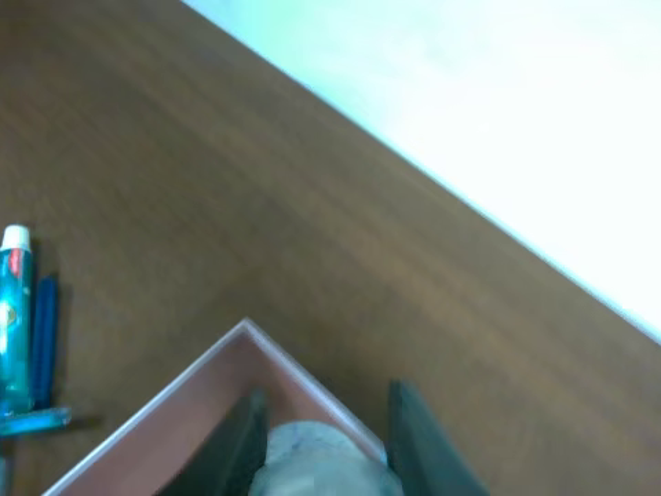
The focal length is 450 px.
the spot at x=295, y=290 z-depth ... 387 millimeters
measured depth of the spot at x=75, y=281 ... 348 millimeters
the spot at x=343, y=361 distance from viewpoint ... 362 millimeters
the spot at x=522, y=149 camera range ... 417 millimeters
the spot at x=490, y=387 or the spot at x=285, y=155 in front ... the spot at x=490, y=387
